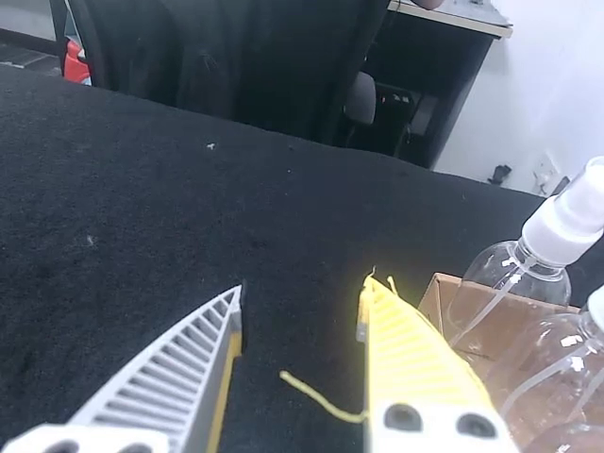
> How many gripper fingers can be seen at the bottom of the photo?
Two fingers
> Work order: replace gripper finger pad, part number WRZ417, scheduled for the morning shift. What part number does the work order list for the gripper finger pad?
WRZ417
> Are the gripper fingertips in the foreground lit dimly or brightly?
Brightly lit
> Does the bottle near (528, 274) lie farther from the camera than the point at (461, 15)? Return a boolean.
false
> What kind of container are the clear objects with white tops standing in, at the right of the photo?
Box
